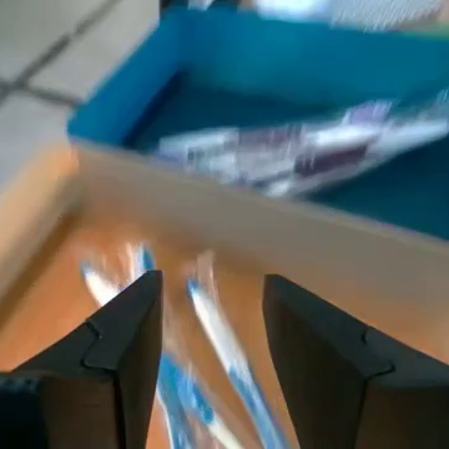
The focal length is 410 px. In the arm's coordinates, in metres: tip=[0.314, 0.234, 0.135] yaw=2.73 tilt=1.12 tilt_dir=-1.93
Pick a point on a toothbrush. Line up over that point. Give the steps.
Toothbrush: at (222, 338)
Where the gripper would land: (225, 433)
Offset right in the picture ≈ 0.001 m
Offset up in the picture ≈ 0.047 m
Picture right, in the arm's axes = (cos(yaw), sin(yaw)) = (cos(2.73), sin(2.73)) = (-0.916, 0.400)
Picture up, in the arm's axes = (-sin(yaw), cos(yaw)) = (-0.400, -0.916)
Move = offset right · picture right + offset up · picture up = 0.001 · (-0.916, 0.400) + 0.047 · (-0.400, -0.916) = (-0.020, -0.043) m
Goal = tip + move = (0.314, 0.234) + (-0.020, -0.043) = (0.294, 0.191) m
Distance to move = √((-0.020)² + (-0.043)²) = 0.047 m
Lined up already (within 0.02 m)? 0.047 ≥ 0.02, so no
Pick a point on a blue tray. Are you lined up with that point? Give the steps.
Blue tray: at (228, 67)
Where the gripper would land: (225, 433)
Offset right in the picture ≈ 0.025 m
Offset up in the picture ≈ 0.288 m
Picture right, in the arm's axes = (cos(yaw), sin(yaw)) = (cos(2.73), sin(2.73)) = (-0.916, 0.400)
Picture up, in the arm's axes = (-sin(yaw), cos(yaw)) = (-0.400, -0.916)
Move = offset right · picture right + offset up · picture up = 0.025 · (-0.916, 0.400) + 0.288 · (-0.400, -0.916) = (-0.138, -0.254) m
Goal = tip + move = (0.314, 0.234) + (-0.138, -0.254) = (0.176, -0.020) m
Distance to move = √((-0.138)² + (-0.254)²) = 0.289 m
Lined up (within 0.02 m)? 0.289 ≥ 0.02, so no
